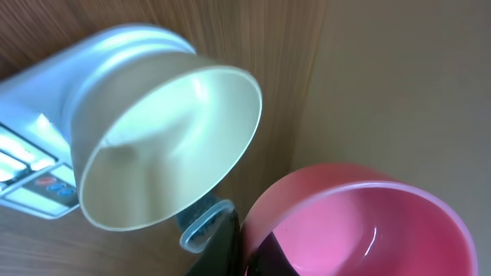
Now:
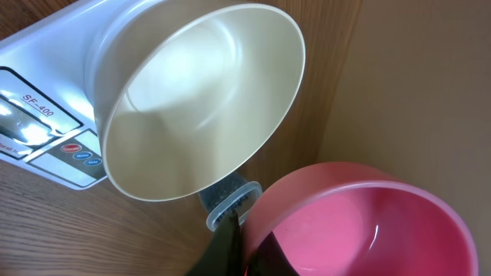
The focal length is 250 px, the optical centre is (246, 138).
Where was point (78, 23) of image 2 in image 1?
[56, 75]
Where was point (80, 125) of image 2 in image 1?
[56, 160]
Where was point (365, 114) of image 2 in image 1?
[329, 133]
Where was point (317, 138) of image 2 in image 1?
[288, 154]
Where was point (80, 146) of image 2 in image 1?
[54, 179]
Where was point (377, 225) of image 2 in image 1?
moved
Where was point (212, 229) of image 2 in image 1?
[186, 247]
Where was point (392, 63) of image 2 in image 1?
[348, 89]
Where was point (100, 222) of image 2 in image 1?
[71, 248]
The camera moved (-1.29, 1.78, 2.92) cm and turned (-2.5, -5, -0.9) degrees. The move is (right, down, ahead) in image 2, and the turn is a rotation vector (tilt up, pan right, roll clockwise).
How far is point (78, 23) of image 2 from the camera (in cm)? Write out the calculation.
Match in image 1: (56, 75)
Lens distortion: small
With the camera's turn undone = (56, 75) rotated by (2.5, 5, 0.9) degrees = (87, 65)
Parallax in y = 65 - 23 = 42 px
Pixels from centre = 65 - 138 = -73 px
Depth = (focal length * move down - pixels from centre * move ahead) / parallax = (250 * 1.78 - (-73) * 2.92) / 42 = (445 - (-213.16)) / 42 = 658.16 / 42 = 15.7 cm
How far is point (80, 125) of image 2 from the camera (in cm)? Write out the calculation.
Match in image 1: (56, 160)
Lens distortion: small
With the camera's turn undone = (56, 160) rotated by (2.5, 5, 0.9) degrees = (89, 145)
Parallax in y = 145 - 125 = 20 px
Pixels from centre = 145 - 138 = 7 px
Depth = (focal length * move down - pixels from centre * move ahead) / parallax = (250 * 1.78 - 7 * 2.92) / 20 = (445 - 20.44) / 20 = 424.56 / 20 = 21.2 cm
